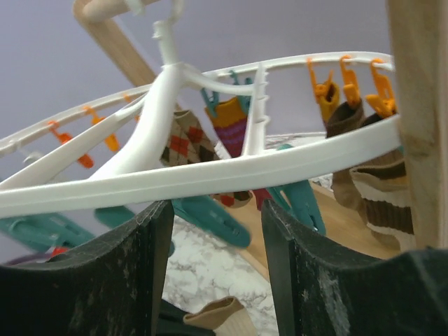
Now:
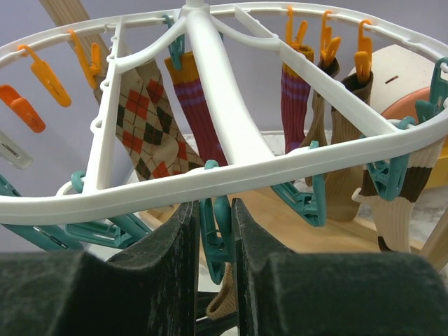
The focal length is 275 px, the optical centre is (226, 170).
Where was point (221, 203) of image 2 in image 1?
moved
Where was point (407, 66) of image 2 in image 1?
out of view
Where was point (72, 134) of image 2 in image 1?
hidden
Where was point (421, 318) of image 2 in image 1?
on the gripper
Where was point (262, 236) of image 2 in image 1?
on the gripper
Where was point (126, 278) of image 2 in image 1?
on the gripper
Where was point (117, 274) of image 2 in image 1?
on the gripper
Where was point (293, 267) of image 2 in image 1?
on the gripper
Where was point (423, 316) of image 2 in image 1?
on the gripper
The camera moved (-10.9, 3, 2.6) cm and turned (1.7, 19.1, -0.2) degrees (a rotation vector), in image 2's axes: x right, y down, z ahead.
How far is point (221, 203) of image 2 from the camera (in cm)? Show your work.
Match in image 1: it moved, so can't triangulate
Depth by eye ≈ 13.2 cm
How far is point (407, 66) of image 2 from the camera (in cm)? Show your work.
Match in image 1: out of view, so can't triangulate
Depth by eye ≈ 49.0 cm
